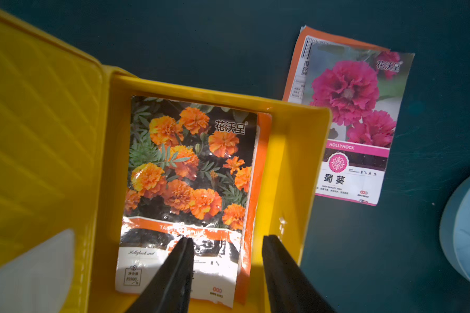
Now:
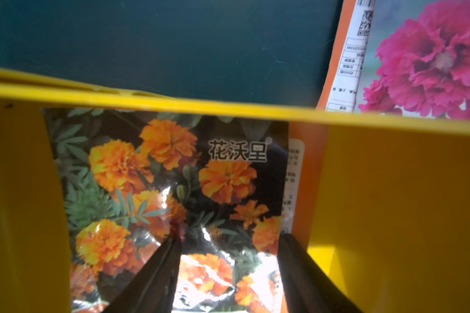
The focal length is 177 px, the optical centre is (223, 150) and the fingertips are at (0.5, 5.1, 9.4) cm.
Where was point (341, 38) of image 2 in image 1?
[292, 75]
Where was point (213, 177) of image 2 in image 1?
[216, 140]
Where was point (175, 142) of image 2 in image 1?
[197, 119]
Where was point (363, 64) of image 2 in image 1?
[304, 91]
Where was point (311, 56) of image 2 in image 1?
[275, 84]
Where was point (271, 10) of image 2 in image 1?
[251, 55]
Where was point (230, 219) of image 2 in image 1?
[223, 167]
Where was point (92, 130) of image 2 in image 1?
[154, 109]
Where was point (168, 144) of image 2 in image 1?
[194, 120]
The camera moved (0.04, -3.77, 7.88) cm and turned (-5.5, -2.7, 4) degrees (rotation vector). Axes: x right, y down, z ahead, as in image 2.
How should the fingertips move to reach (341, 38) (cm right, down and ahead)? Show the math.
Same point in image 1: (292, 75)
Lens distortion: small
Corrected for the turn = (292, 75) rotated by (5.5, 2.7, -4) degrees = (299, 47)
Shift in x = 299 − 341 = -42 px
Pixels from centre = 299 − 223 = 76 px
Depth = (focal length × move right − pixels from centre × move ahead) / shift = (177 × 0.04 − 76 × 7.88) / (-42) = (7.08 − 598.88) / (-42) = -591.8 / (-42) = 14.1 cm
Right of the camera ≈ 9.4 cm
Down from the camera ≈ -8.3 cm
From the fingertips = (right, down, depth) − fingertips = (9.4, -8.3, 14.1) − (0.5, 5.1, 9.4) = (8.9, -13.4, 4.7) cm
Would the fingertips close on that exact spot? no
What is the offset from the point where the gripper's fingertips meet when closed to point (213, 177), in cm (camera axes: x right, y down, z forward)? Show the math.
Same point in image 1: (216, 140)
Lens distortion: small, but non-square pixels can throw off triangulation
Depth by eye ≈ 8.2 cm
Right of the camera = (x − centre x) × depth / focal length = (213 − 223) × 8.2 / 177 = -0.5 cm
Down from the camera = (y − centre y) × depth / focal length = (177 − 150) × 8.2 / 177 = 1.3 cm
From the fingertips = (right, down, depth) − fingertips = (-0.5, 1.3, 8.2) − (0.5, 5.1, 9.4) = (-1.0, -3.8, -1.2) cm
Would the fingertips close on that exact spot? no
